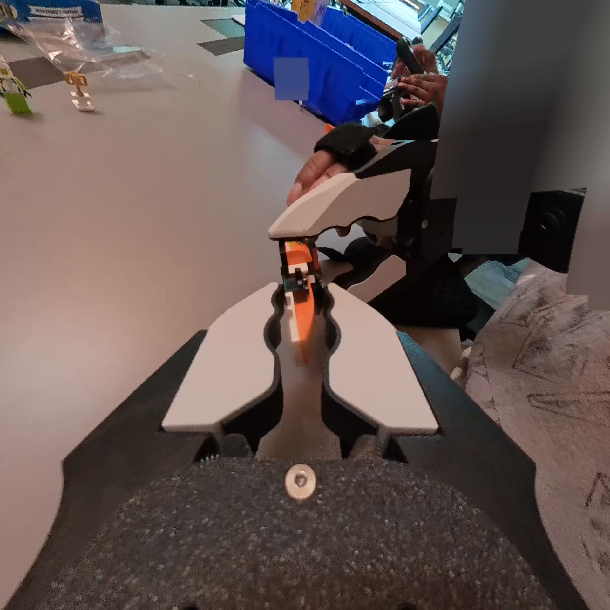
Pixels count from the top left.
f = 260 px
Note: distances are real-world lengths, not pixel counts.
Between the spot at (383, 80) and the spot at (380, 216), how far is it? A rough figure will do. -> approx. 0.70 m
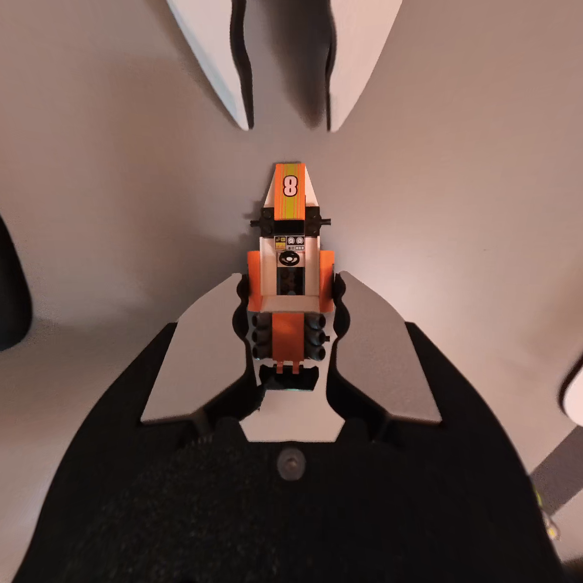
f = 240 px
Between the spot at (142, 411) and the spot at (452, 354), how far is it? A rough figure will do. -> approx. 0.19 m
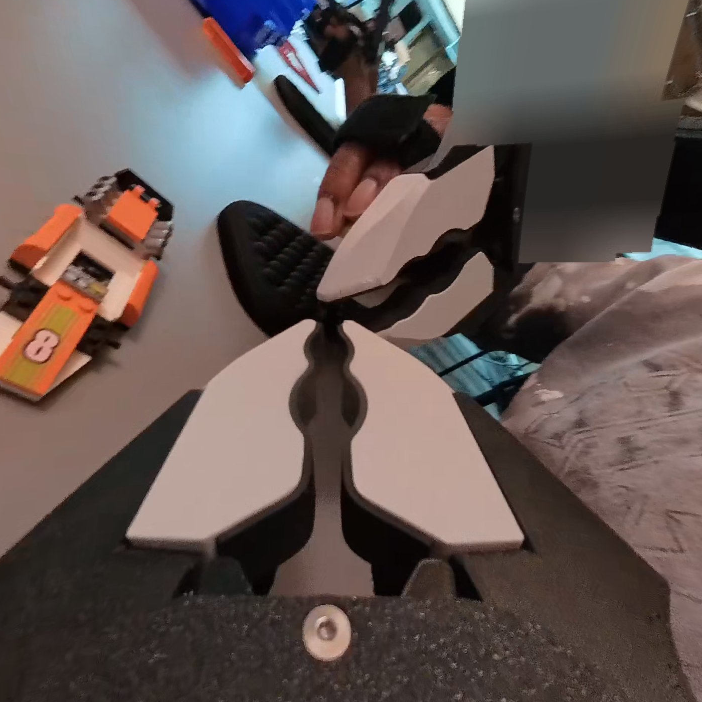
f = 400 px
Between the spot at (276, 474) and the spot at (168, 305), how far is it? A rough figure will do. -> approx. 0.16 m
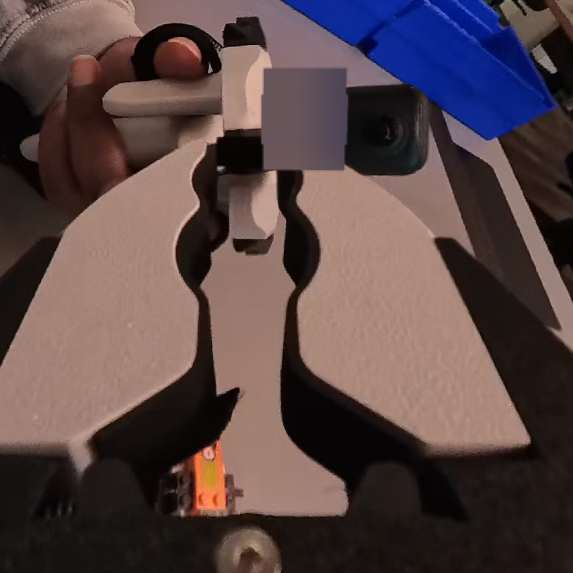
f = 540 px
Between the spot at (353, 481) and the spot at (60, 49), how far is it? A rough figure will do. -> approx. 0.27 m
